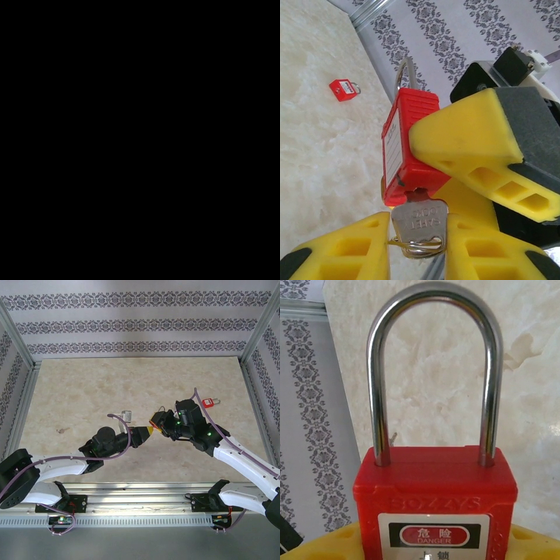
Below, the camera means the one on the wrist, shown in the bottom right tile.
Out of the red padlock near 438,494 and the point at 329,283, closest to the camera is the red padlock near 438,494.
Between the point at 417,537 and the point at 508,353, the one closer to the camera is the point at 417,537.
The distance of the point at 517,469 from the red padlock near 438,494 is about two hundred sixty millimetres.
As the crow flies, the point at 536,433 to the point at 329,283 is six hundred fifty-six millimetres.
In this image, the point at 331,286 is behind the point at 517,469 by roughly three hundred ninety-six millimetres.
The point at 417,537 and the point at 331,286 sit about seven hundred fifty-six millimetres from each other.
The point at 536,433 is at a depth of two hundred seventy-six millimetres.
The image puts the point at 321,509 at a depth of six hundred ninety-nine millimetres.
